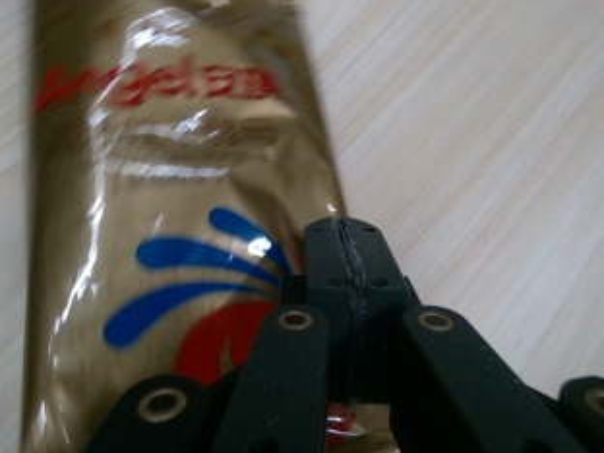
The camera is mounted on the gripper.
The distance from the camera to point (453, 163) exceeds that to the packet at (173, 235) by 36 mm.
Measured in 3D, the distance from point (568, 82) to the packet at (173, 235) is 151 mm.
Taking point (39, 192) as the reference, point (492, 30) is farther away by 51 mm.
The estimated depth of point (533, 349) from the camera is 125 mm.
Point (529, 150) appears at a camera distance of 145 mm.
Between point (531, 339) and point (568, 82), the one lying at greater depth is point (568, 82).
